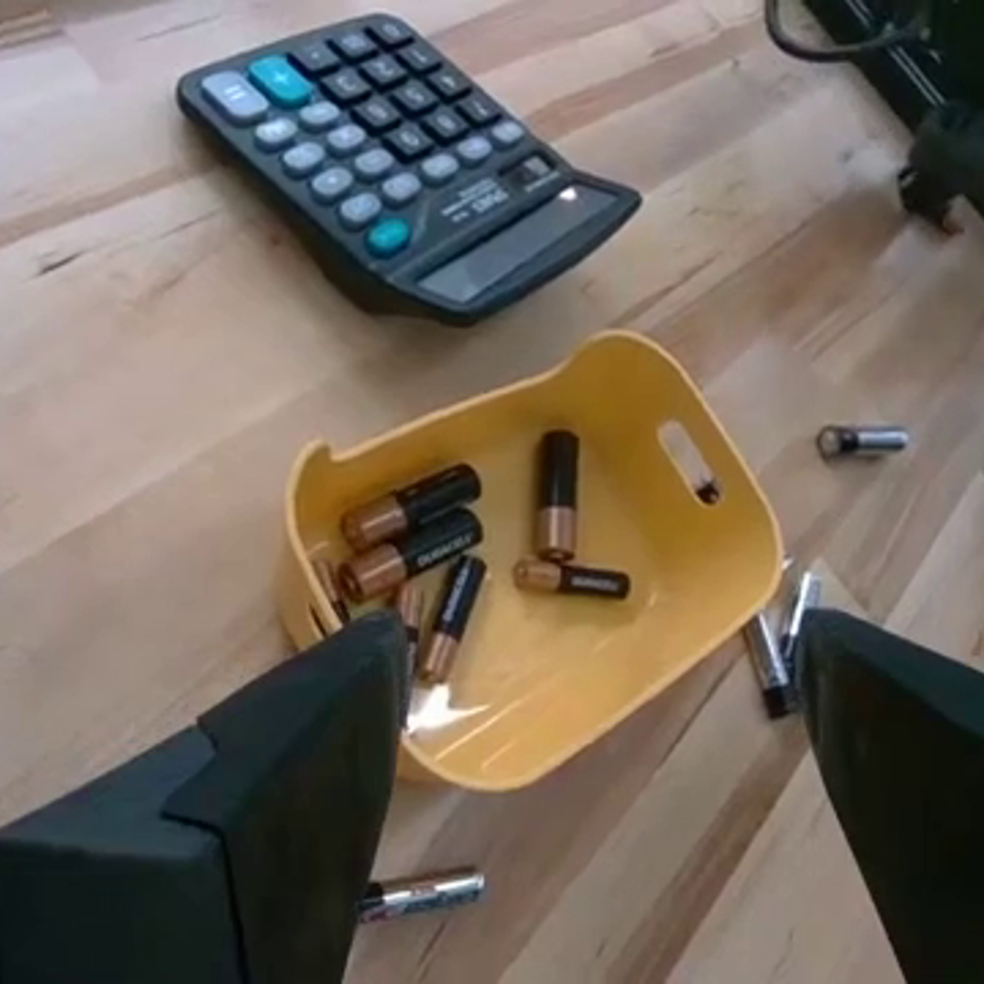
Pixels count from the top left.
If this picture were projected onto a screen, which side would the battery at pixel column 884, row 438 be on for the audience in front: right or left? right
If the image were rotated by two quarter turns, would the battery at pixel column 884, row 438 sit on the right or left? left
